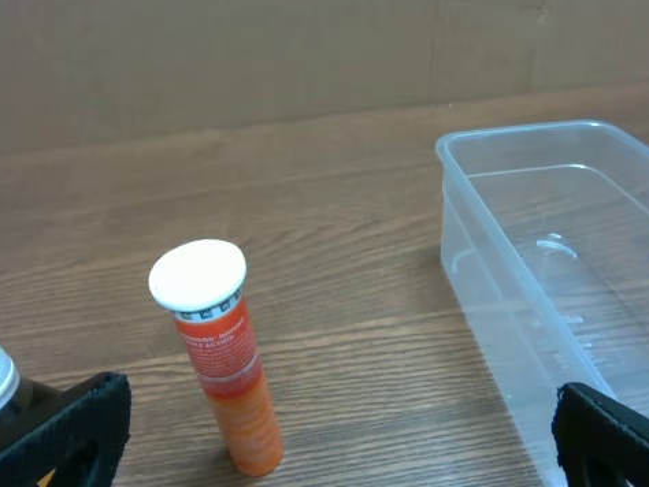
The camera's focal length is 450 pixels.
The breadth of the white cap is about 1.3 inches.
